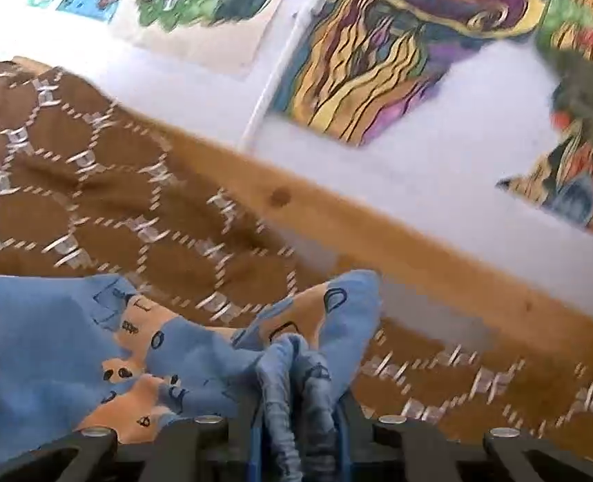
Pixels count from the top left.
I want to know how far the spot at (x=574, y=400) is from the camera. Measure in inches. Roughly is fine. 14 in
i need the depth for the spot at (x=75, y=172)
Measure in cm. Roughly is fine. 46 cm
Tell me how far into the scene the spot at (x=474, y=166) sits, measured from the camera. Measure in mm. 564 mm
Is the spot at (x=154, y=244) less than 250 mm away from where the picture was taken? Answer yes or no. No
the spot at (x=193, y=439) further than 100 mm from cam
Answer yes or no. No
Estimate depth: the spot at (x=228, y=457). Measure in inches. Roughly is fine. 3 in
